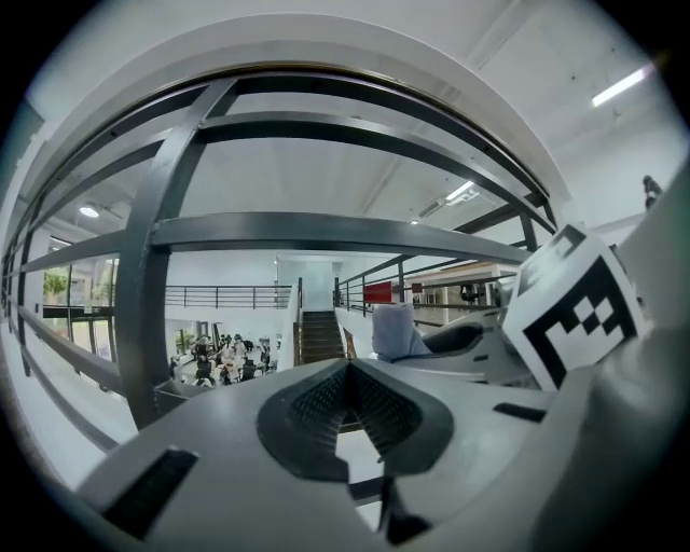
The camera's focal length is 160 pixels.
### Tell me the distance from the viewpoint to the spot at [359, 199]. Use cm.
532.7 cm.

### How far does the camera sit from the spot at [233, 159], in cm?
294.0 cm.

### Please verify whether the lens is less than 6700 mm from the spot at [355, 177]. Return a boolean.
True

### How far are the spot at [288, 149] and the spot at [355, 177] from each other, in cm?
194.8 cm.

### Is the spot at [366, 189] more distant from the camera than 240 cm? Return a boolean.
True

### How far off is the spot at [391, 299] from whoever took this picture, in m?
2.596 m.

